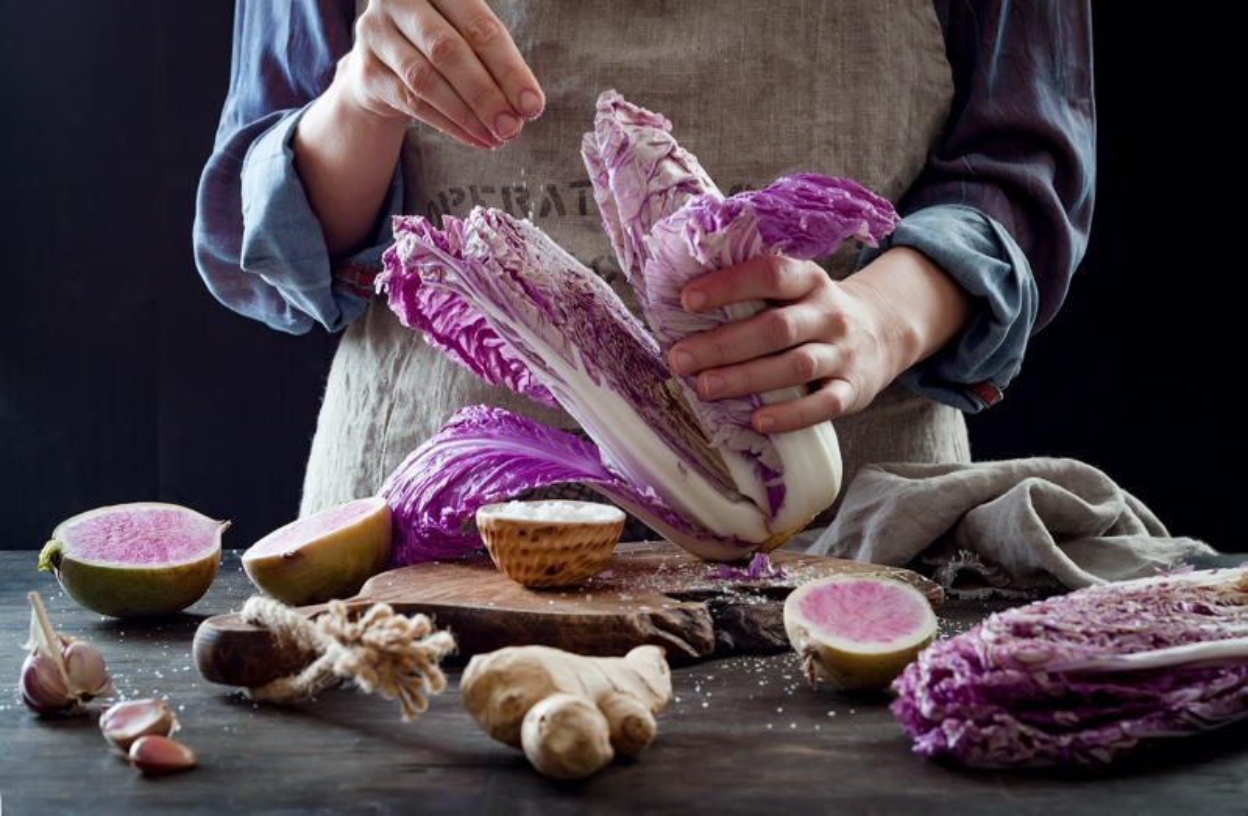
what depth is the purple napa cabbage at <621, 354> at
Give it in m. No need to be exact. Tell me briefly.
The distance from the camera to the purple napa cabbage at <621, 354> is 1.2 m.
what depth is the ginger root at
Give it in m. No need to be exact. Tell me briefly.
The distance from the camera to the ginger root is 0.9 m.
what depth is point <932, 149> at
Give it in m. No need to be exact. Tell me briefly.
The distance from the camera to point <932, 149> is 1.4 m.
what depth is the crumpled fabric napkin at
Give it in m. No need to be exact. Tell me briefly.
The distance from the camera to the crumpled fabric napkin is 1.2 m.
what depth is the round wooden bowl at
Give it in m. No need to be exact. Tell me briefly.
The distance from the camera to the round wooden bowl is 1.1 m.
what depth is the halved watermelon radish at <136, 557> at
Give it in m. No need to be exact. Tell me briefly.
The distance from the camera to the halved watermelon radish at <136, 557> is 1.2 m.
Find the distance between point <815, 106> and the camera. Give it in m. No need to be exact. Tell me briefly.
Seen from the camera, point <815, 106> lies at a depth of 1.4 m.
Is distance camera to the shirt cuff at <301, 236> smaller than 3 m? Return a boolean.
true
